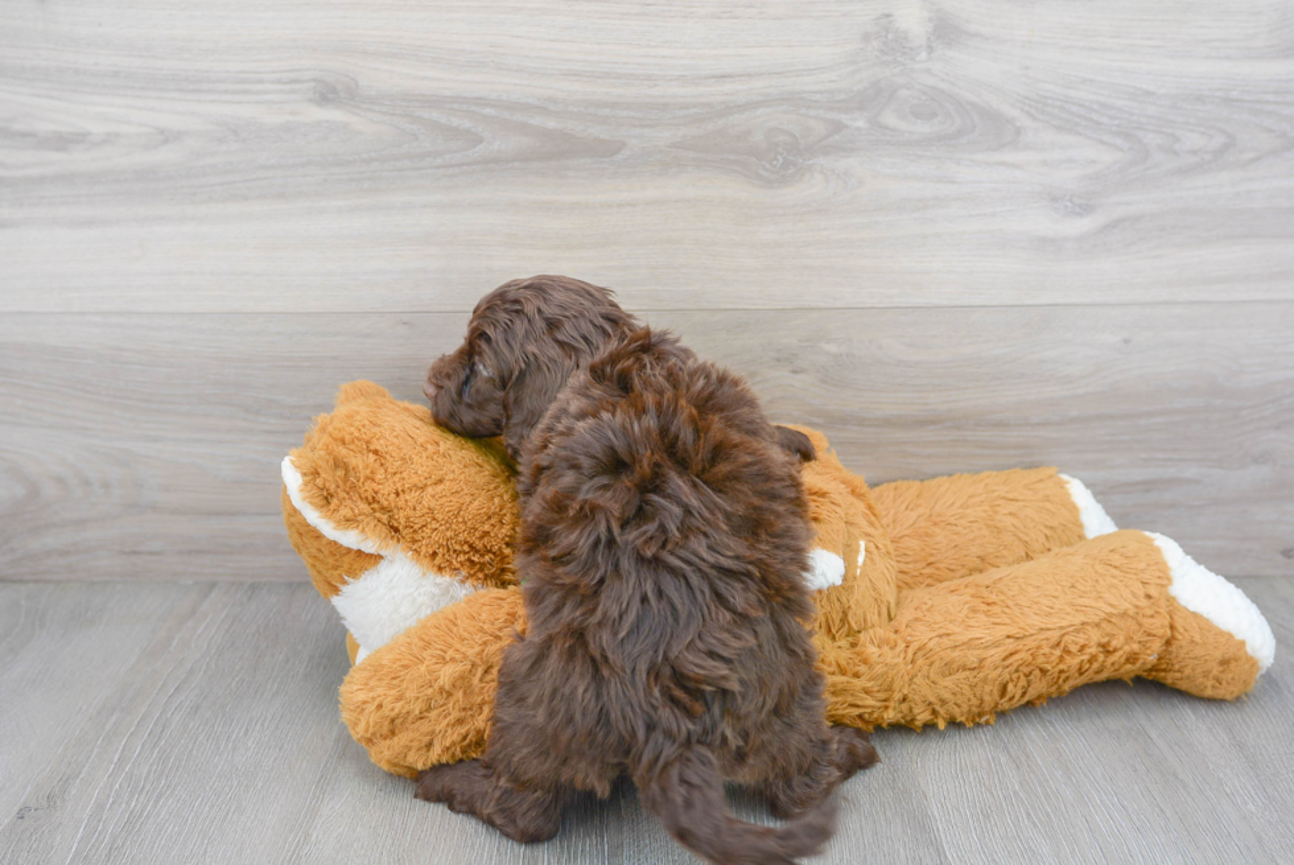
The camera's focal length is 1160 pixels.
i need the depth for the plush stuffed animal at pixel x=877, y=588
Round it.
I'd estimate 77 cm.

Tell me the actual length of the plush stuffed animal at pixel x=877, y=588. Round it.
Maybe 63 cm.

